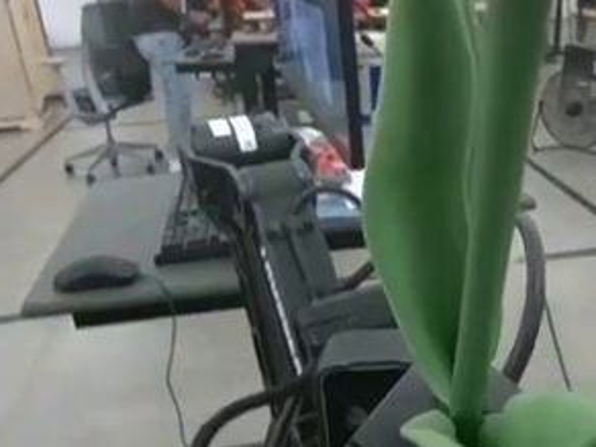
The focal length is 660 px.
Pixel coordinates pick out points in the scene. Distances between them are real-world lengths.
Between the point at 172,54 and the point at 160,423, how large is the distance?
2.335 meters

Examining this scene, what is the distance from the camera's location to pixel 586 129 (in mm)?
4532

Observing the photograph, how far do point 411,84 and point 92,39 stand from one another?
169.08 inches

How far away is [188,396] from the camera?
2311 mm

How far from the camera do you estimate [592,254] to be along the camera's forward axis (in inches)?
118.96

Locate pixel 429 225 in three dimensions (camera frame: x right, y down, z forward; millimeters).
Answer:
(18, 0, 88)

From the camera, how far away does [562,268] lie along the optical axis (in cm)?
293.0

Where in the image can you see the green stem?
[476, 166]

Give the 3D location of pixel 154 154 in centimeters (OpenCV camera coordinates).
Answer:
(-95.7, -46.4, 472.4)

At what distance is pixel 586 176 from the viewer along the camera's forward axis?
395.2cm

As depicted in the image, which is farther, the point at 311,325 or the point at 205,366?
the point at 205,366

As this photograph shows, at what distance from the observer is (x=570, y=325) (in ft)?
8.206

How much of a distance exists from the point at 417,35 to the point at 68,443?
90.56 inches

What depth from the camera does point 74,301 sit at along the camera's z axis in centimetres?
100.3

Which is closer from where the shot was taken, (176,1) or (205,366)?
(205,366)

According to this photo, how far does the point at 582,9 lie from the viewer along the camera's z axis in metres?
5.043

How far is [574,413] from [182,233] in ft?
3.553

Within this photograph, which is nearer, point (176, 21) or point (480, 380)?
point (480, 380)
